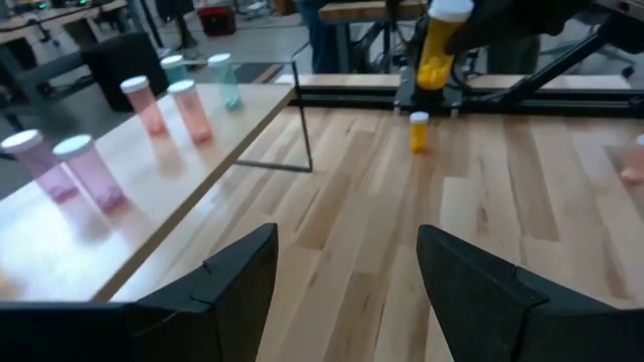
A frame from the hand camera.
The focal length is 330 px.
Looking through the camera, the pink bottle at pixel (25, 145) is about 0.27 m away.
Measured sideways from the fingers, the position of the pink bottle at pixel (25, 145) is 0.26 m left.
